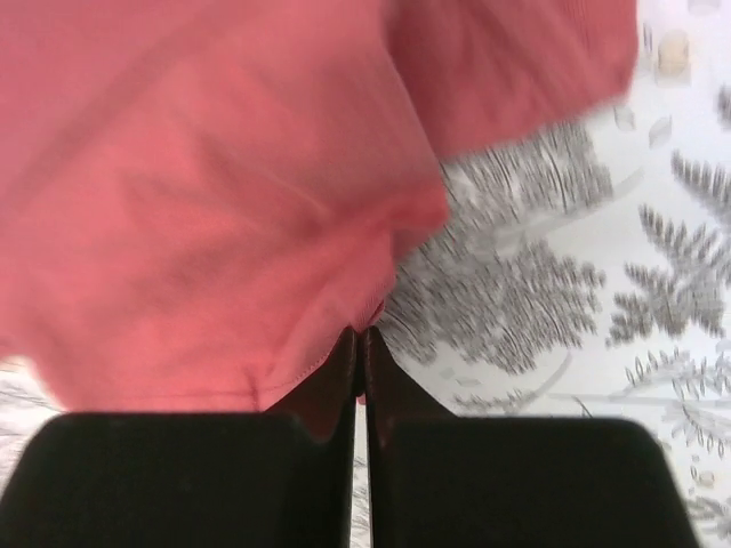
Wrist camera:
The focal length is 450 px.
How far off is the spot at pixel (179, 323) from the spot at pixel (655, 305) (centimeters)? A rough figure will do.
Between the spot at pixel (655, 305) and the spot at pixel (179, 323), the distance is 18cm.
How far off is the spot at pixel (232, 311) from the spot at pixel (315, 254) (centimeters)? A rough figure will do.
Between the spot at pixel (315, 254) and the spot at pixel (232, 311), the distance is 4cm.
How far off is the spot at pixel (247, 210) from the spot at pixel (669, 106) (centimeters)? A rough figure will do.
Between the spot at pixel (669, 106) and the spot at pixel (247, 210), the distance is 13cm.
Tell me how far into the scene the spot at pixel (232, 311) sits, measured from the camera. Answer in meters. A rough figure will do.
From the lens, the spot at pixel (232, 311) is about 0.18m away.
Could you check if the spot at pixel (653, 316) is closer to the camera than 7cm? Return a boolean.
false
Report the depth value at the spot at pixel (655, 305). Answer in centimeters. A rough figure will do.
The z-distance from the camera to the spot at pixel (655, 305) is 16cm.
